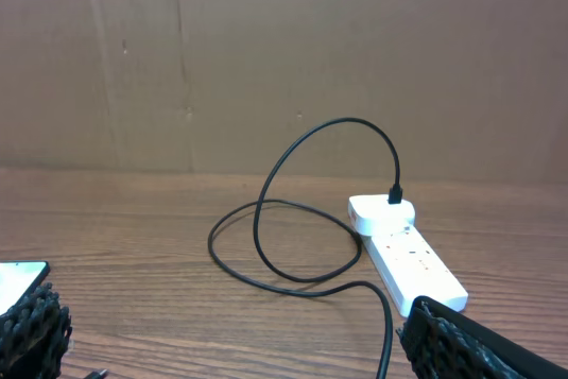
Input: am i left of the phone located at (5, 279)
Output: no
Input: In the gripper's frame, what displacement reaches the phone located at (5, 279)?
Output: 25.8 centimeters left, 17.5 centimeters down and 22.1 centimeters forward
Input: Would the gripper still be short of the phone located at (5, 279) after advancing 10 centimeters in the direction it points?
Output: yes
